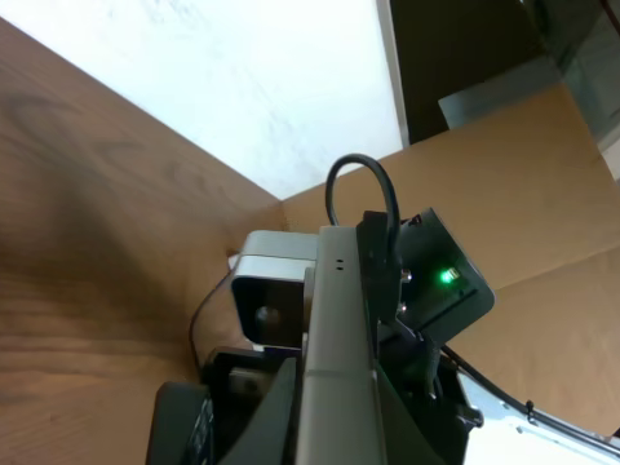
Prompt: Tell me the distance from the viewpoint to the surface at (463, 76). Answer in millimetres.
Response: 877 millimetres

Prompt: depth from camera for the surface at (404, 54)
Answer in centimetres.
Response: 74.1 centimetres

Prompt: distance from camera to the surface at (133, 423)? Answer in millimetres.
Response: 384 millimetres

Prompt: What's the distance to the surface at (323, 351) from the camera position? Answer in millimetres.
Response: 81 millimetres

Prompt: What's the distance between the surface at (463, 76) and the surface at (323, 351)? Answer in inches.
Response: 36.7 inches

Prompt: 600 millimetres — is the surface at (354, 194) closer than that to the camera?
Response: no

